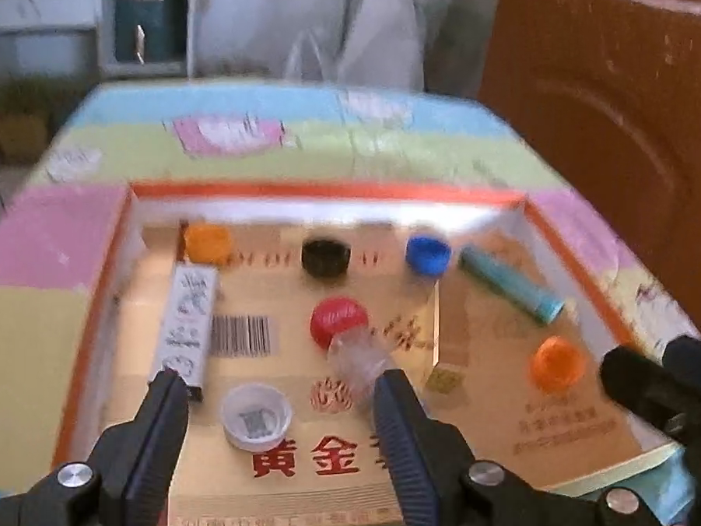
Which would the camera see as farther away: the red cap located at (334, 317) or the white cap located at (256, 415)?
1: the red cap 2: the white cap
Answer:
1
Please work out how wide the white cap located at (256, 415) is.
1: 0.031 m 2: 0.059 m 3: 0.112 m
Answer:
1
